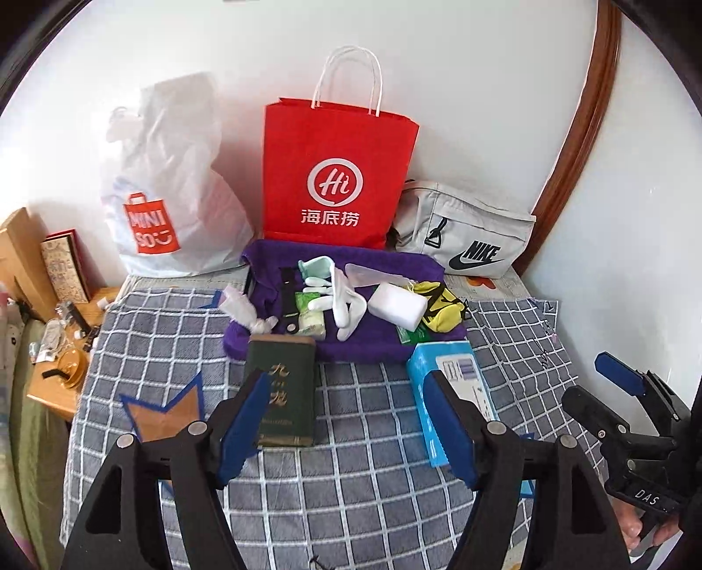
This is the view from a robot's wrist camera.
Using the yellow pouch as the anchor, say whether the dark green box seen at (285,390) is right or left of it in the image.
Left
Which vertical direction in the image is the dark green box seen at (285,390) from the grey waist bag seen at (469,237)? Answer up or down.
Down
Hey, how would you shift the white plastic bag seen at (171,197) so it ends up where the blue box seen at (469,374) is? Use the camera's left/right, up/down and forward/back.
Right 38.8 cm, down 23.0 cm and forward 4.8 cm
which way would the grey waist bag seen at (469,237) have to go, left or right, to be in the middle of the frame horizontally?
Left
